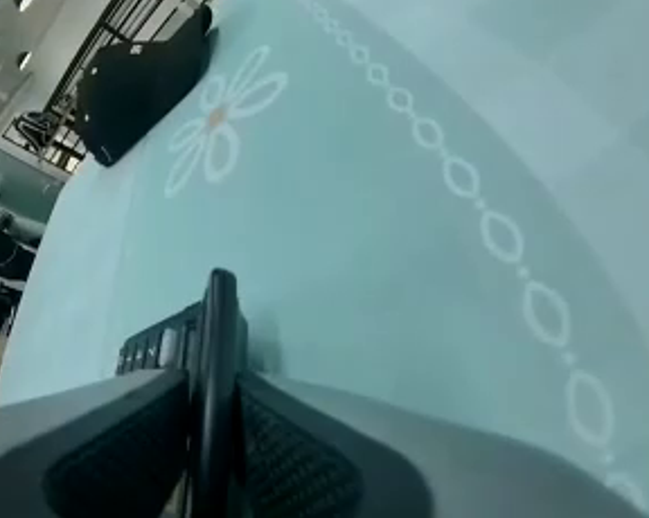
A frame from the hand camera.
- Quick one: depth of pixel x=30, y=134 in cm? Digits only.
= 221.8
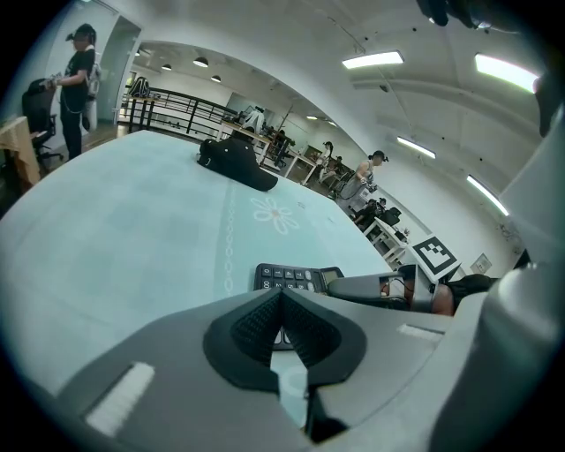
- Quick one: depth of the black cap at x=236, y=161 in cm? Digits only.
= 37.8
